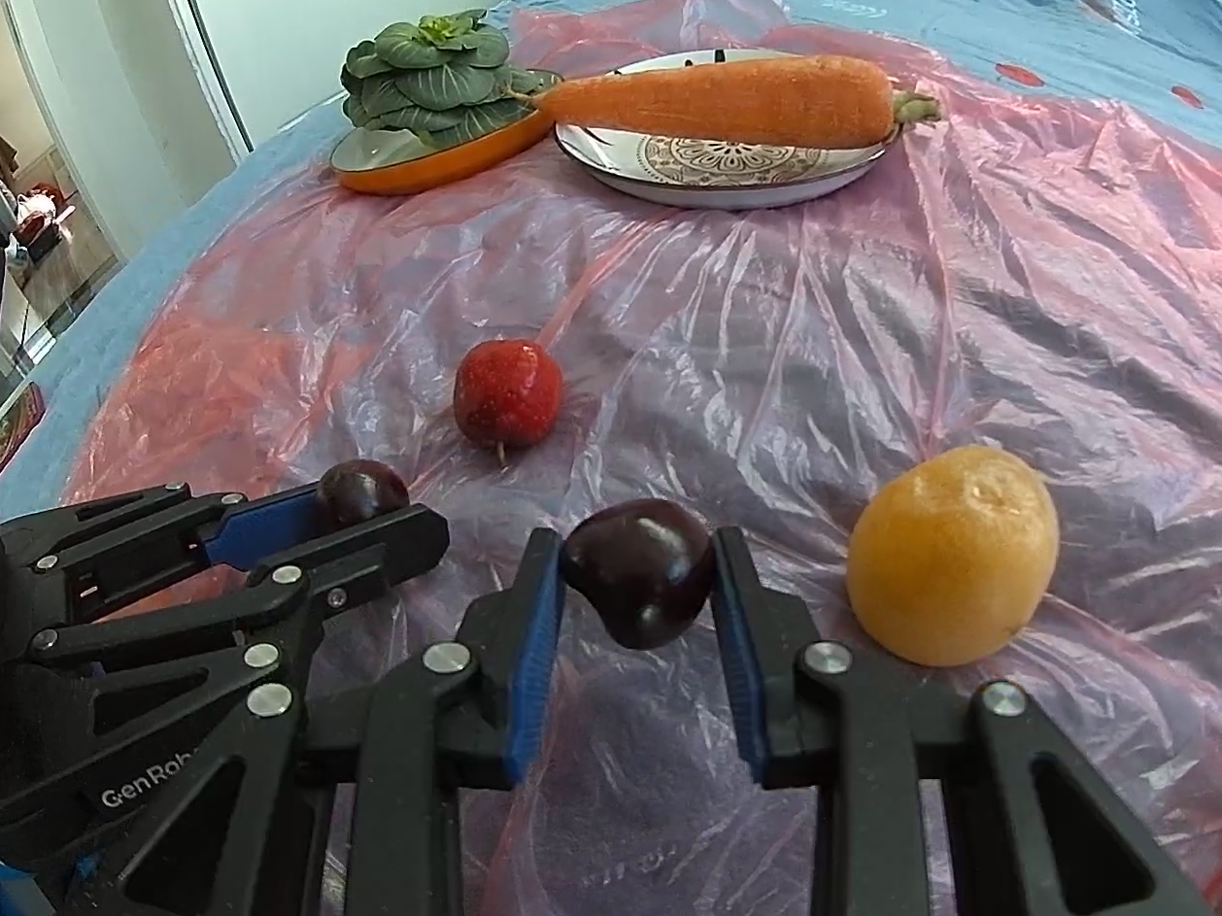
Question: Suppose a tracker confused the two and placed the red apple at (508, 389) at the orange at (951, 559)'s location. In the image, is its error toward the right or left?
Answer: right

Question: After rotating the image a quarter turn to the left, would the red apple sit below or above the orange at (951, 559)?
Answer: below

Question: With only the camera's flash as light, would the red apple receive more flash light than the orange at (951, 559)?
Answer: no

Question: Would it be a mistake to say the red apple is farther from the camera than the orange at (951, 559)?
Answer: no

